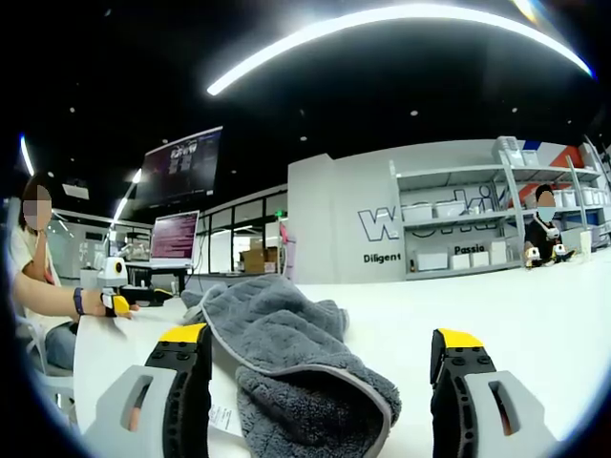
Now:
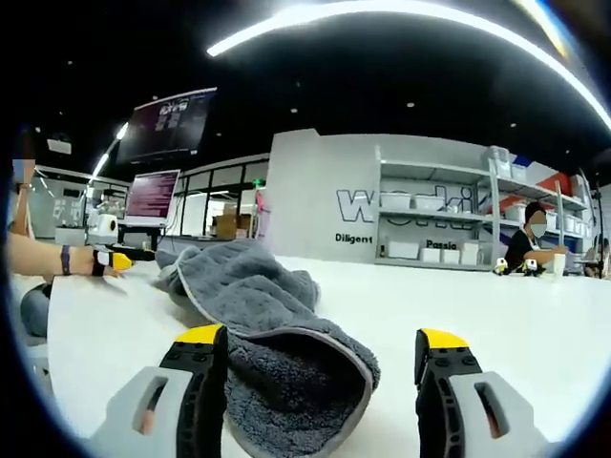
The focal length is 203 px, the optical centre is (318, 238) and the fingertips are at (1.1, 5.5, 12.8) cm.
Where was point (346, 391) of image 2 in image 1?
[365, 424]
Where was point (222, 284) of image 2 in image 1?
[247, 322]
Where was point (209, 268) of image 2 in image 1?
[233, 307]
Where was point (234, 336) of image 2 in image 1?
[257, 373]
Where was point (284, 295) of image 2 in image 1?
[309, 328]
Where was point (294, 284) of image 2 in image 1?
[320, 316]
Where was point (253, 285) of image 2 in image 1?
[278, 321]
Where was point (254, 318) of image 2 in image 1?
[279, 353]
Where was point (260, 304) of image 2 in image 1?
[284, 340]
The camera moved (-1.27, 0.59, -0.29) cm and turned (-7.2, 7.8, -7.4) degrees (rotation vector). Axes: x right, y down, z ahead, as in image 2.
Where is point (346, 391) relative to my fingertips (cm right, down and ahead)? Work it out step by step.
Same point in image 1: (365, 424)
Lens distortion: large, but it has little effect on this depth
Corrected for the turn = (365, 424) rotated by (7.2, -7.8, 7.4) degrees = (314, 382)
Disparity in x = 314 − 346 = -32 px
Pixels from centre = 314 − 318 = -4 px
Depth = (focal length × move right − pixels from centre × move ahead) / disparity = (203 × (-1.27) − (-4) × (-0.29)) / (-32) = (-257.81 − 1.16) / (-32) = -258.97 / (-32) = 8.1 cm
Right of the camera ≈ 1.5 cm
Down from the camera ≈ 7.8 cm
Offset = (right, down, depth) − fingertips = (1.5, 7.8, 8.1) − (1.1, 5.5, 12.8) = (0.4, 2.3, -4.7) cm
Would closing now pinch that exact spot? no
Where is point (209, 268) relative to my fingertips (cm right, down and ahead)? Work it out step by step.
Same point in image 1: (233, 307)
Lens distortion: too large to triangulate
Estimated depth ≈ 25.9 cm
Right of the camera ≈ -15.6 cm
Down from the camera ≈ 4.4 cm
Offset = (right, down, depth) − fingertips = (-15.6, 4.4, 25.9) − (1.1, 5.5, 12.8) = (-16.7, -1.1, 13.1) cm
Would closing now pinch that exact spot? no
